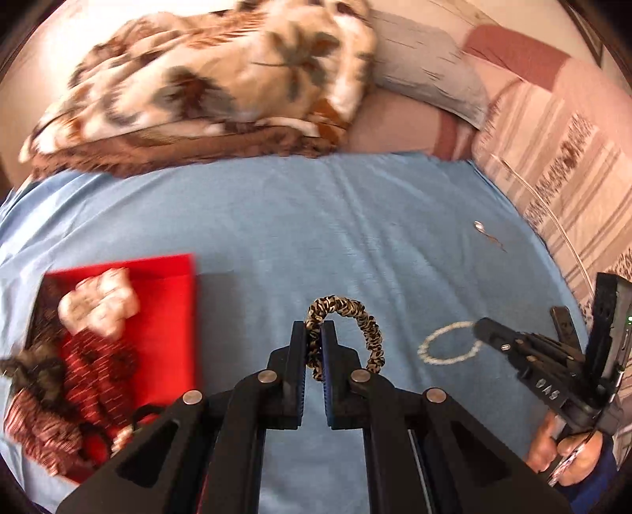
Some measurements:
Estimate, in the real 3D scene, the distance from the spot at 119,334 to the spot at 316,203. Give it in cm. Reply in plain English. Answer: I'd say 29.7 cm.
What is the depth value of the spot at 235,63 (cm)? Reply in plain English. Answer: Somewhere near 26.6 cm.
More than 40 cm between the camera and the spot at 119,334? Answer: No
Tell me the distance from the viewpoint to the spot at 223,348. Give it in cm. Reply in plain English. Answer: 20.3 cm from the camera.
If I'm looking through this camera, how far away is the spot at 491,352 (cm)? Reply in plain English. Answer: About 22.6 cm from the camera.
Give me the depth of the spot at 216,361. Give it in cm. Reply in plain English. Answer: 19.4 cm or so.
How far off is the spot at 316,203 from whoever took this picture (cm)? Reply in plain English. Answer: Around 33.9 cm.
